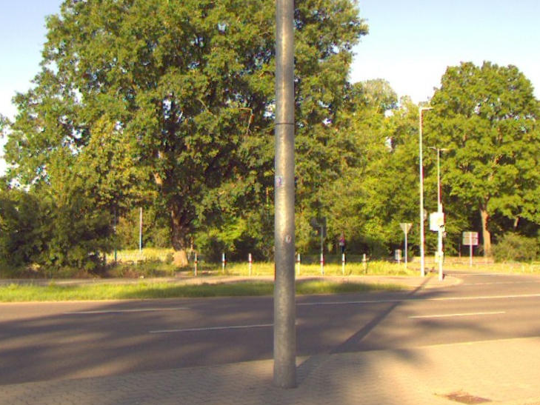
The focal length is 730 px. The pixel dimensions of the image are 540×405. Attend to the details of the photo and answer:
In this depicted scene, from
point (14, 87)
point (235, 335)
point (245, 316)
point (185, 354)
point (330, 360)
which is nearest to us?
point (330, 360)

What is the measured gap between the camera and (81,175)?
30856 mm

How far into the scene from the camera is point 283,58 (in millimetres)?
6748

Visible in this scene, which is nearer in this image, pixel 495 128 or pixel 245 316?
pixel 245 316

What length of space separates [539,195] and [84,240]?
213ft

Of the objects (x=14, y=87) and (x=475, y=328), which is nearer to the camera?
(x=475, y=328)

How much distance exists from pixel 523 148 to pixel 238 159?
149 ft

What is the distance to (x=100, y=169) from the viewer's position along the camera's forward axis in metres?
31.2

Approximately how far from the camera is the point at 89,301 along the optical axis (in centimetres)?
1516

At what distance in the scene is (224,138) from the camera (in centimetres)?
4420

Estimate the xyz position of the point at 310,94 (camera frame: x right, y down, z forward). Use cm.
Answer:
(201, -561, 4061)

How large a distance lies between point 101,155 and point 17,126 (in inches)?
473

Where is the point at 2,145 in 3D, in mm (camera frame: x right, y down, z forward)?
(-15821, -3301, 41466)

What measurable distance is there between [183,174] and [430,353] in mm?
35836

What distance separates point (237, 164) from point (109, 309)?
106ft

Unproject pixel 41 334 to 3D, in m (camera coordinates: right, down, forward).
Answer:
(-3.15, 1.75, 9.67)

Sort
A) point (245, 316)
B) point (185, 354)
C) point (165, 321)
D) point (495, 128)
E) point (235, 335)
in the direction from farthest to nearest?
point (495, 128)
point (245, 316)
point (165, 321)
point (235, 335)
point (185, 354)

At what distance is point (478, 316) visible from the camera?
14.1 meters

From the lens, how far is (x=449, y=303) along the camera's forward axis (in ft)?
54.9

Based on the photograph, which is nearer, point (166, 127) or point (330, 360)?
point (330, 360)

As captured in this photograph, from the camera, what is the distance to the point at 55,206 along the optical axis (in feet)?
86.6

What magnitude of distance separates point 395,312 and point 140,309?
4.80 meters

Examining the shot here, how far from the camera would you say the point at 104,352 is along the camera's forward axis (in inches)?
326
